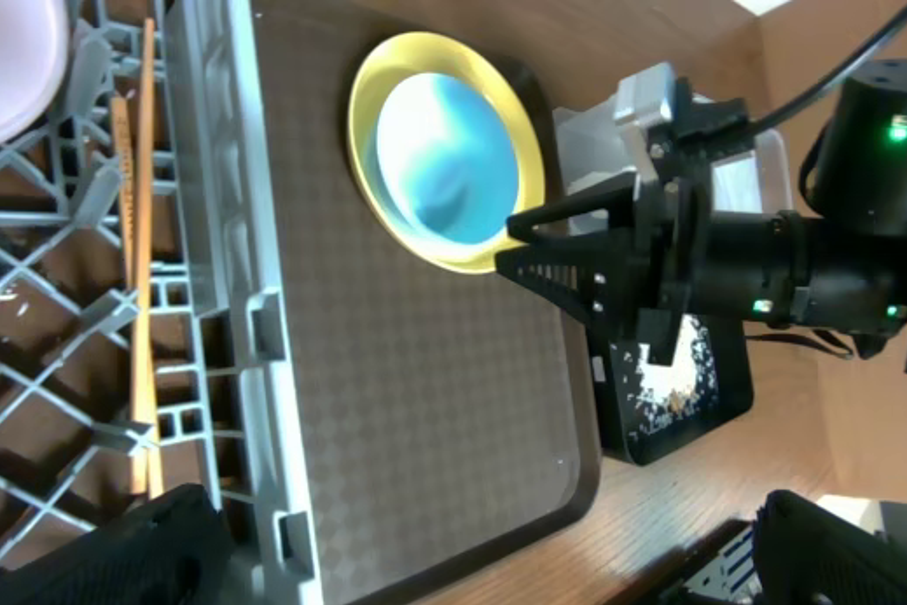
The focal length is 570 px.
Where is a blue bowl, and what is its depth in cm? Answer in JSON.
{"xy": [444, 147], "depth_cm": 44.2}
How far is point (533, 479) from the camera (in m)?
0.467
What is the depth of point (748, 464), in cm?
72.6
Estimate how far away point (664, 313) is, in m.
0.273
